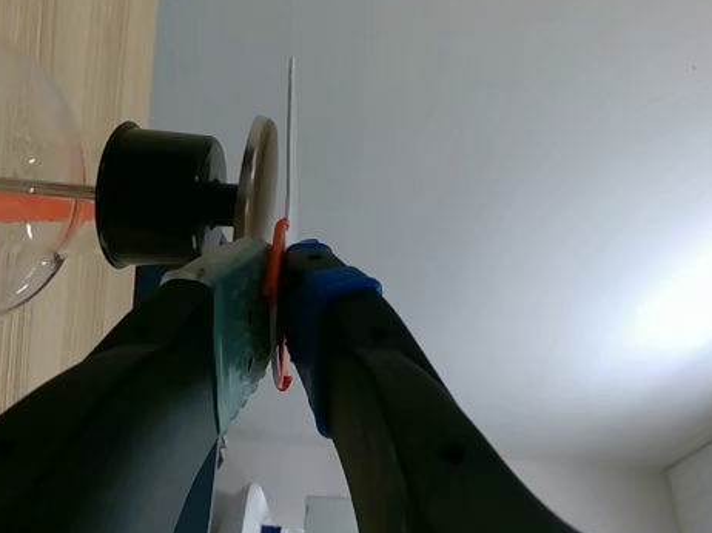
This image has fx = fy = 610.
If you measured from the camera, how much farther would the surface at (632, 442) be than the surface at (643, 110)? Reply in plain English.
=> The front-to-back separation from the surface at (643, 110) back to the surface at (632, 442) is 1.38 metres.
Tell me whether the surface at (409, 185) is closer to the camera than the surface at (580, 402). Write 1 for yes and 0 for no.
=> 1
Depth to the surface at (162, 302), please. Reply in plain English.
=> The camera is separated from the surface at (162, 302) by 0.10 metres.
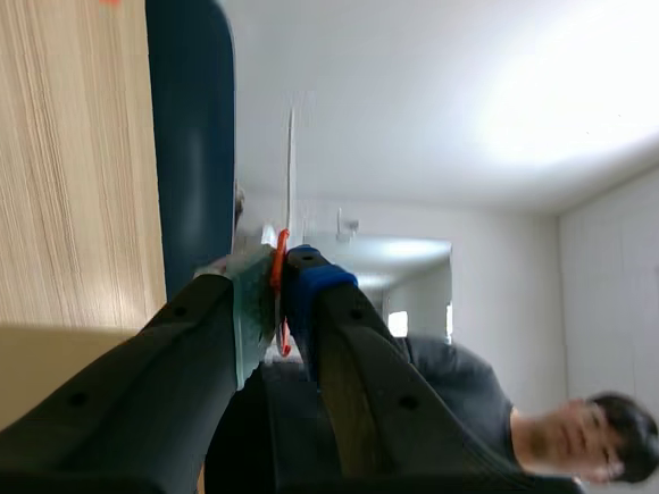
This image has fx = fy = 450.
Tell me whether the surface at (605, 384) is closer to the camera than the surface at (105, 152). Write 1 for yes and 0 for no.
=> 0
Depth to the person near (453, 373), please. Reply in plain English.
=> The camera is separated from the person near (453, 373) by 1.12 metres.
